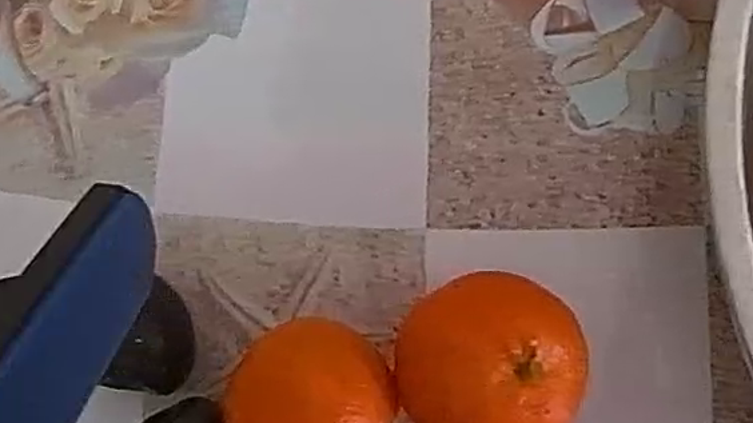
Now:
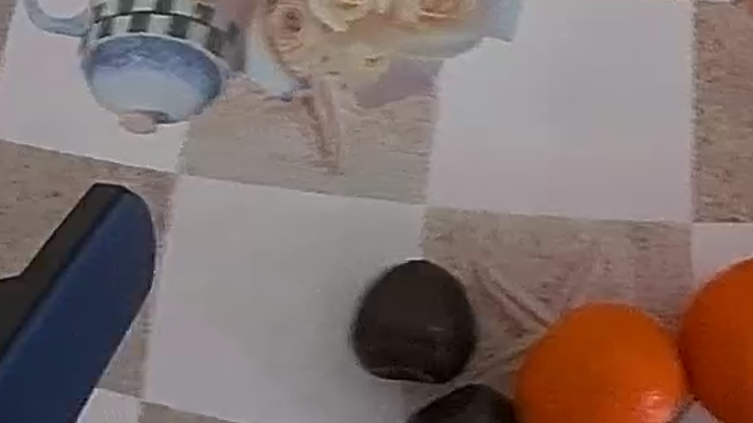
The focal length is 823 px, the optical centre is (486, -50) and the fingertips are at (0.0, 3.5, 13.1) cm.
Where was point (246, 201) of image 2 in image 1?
out of view
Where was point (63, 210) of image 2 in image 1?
out of view
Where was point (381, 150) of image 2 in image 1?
[112, 153]
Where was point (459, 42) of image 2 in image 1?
[187, 40]
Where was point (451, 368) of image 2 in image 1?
[170, 380]
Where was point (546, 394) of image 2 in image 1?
[247, 413]
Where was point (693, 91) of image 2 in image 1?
[430, 86]
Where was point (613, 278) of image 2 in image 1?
[342, 287]
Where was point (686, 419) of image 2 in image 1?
out of view
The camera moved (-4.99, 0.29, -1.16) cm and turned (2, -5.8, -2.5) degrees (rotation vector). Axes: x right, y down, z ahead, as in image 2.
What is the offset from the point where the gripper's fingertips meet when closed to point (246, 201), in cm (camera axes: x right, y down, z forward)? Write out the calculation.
Same point in image 1: out of view, so can't triangulate
Depth by eye ~ 19.8 cm
Right of the camera ~ -6.2 cm
Down from the camera ~ 6.5 cm
Offset = (right, down, depth) - fingertips = (-6.2, 6.5, 19.8) - (0.0, 3.5, 13.1) = (-6.2, 3.0, 6.7) cm
If I closed now, would that point be between the fingertips? no
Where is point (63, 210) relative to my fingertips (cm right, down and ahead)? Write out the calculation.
Same point in image 1: out of view, so can't triangulate
Depth by eye ~ 19.5 cm
Right of the camera ~ -11.6 cm
Down from the camera ~ 7.1 cm
Offset = (right, down, depth) - fingertips = (-11.6, 7.1, 19.5) - (0.0, 3.5, 13.1) = (-11.6, 3.6, 6.4) cm
If I closed now, would that point be between the fingertips? no
